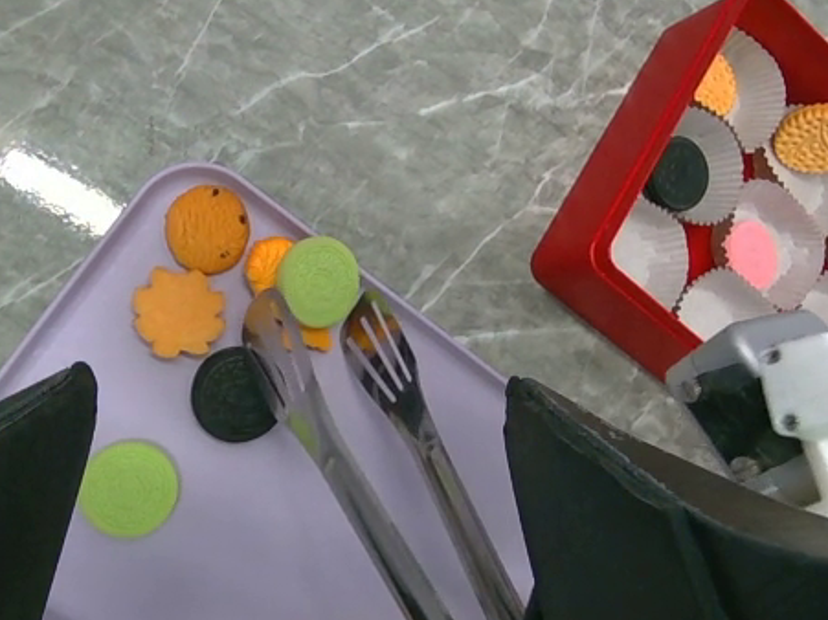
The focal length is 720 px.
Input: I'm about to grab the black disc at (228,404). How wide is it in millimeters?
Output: 34mm, roughly.
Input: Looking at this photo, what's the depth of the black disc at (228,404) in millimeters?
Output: Estimated at 342mm.
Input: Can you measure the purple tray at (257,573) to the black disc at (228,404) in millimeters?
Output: It comes to 87mm.
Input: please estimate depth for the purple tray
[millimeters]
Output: It's roughly 354mm from the lens.
